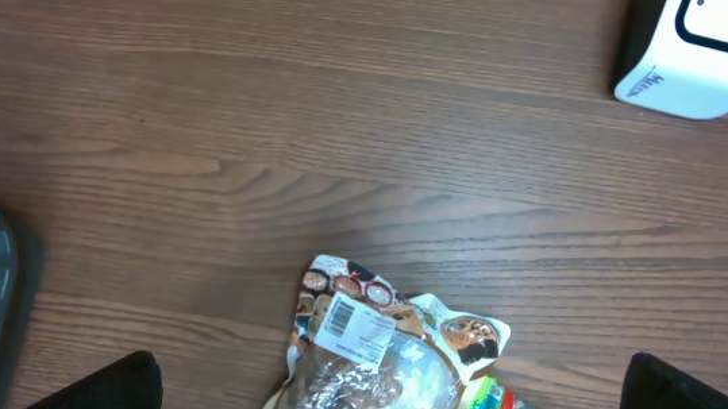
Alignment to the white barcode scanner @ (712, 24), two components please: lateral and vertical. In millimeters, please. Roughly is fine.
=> right by 223, then up by 64
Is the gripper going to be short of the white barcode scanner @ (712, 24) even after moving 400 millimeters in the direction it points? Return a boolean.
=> false
